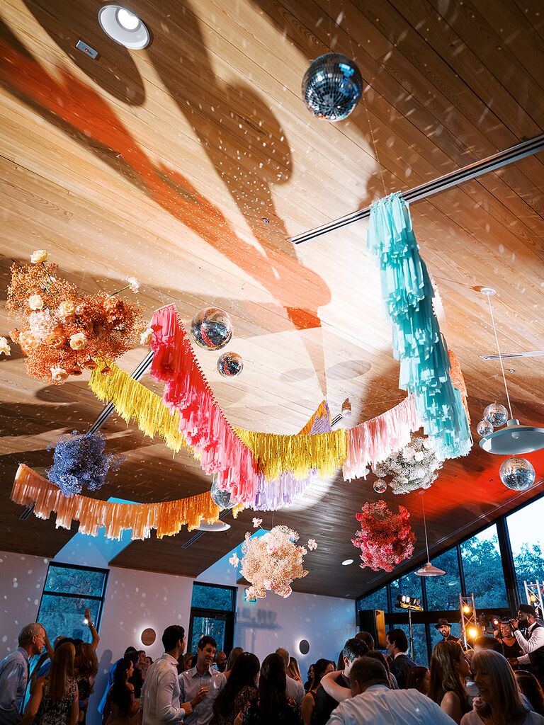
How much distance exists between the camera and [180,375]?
3.79 m

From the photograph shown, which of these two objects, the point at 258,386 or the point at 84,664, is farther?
the point at 258,386

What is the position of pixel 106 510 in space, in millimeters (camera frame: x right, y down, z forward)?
(-2020, 1803, 6656)

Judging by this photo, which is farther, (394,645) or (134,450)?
(134,450)

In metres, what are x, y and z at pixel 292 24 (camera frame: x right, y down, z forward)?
(0.11, -1.81, 2.91)

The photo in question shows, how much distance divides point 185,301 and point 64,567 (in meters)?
7.26

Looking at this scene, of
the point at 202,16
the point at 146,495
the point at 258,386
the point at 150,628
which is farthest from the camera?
the point at 150,628

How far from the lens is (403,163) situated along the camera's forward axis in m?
3.60

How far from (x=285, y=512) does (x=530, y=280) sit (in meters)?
6.86

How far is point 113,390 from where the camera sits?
444cm

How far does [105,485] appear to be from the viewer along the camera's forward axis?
8359 millimetres

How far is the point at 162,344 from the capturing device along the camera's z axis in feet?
12.2

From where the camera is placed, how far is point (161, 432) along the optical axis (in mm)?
4520

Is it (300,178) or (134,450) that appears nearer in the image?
(300,178)

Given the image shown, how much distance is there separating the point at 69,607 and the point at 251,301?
7793mm

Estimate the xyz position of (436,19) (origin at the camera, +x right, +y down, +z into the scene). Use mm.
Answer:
(854, -1781, 2828)

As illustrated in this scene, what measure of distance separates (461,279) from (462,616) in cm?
916

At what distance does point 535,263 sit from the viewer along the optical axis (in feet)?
14.8

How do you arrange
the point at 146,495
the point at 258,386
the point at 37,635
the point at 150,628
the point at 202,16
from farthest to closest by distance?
the point at 150,628, the point at 146,495, the point at 258,386, the point at 37,635, the point at 202,16

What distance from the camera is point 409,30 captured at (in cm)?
289

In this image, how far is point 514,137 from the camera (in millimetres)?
3355

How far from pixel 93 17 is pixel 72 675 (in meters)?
4.43

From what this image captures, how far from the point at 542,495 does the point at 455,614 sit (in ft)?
10.4
